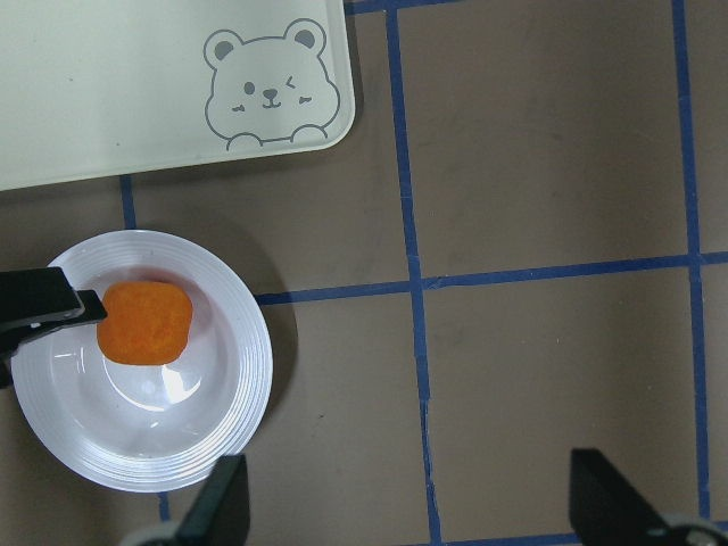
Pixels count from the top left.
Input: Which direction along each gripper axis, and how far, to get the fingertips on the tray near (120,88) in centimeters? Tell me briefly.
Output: Go 22.6cm left, 18.4cm up and 31.8cm forward.
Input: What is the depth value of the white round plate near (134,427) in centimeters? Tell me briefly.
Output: Estimated at 47.1cm.
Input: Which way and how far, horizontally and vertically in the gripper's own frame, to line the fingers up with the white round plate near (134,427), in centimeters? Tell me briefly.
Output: Move the gripper 21.9cm left and 11.3cm down.
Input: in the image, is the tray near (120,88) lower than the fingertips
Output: No.
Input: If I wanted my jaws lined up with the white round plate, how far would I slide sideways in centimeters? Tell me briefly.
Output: Best guess: 21.9cm left.
